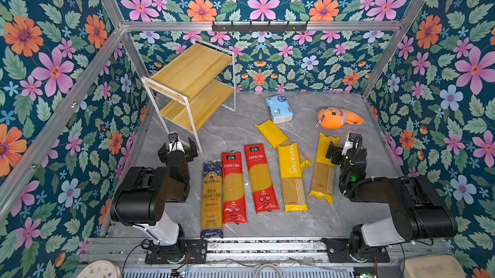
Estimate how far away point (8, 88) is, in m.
0.533
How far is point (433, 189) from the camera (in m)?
0.489
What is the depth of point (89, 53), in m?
0.800
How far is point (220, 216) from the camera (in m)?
0.821
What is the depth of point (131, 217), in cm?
46.2
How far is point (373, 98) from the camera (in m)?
1.207
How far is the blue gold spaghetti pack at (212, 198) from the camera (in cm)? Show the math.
Endpoints: (212, 160), (212, 237)
Physical span ≈ 28.8 cm
Span in the image = 237 − 160 = 77 px
Focal length ≈ 220 px
Distance = focal length × physical span / span in the image = 220 × 28.8 / 77 = 82.3 cm
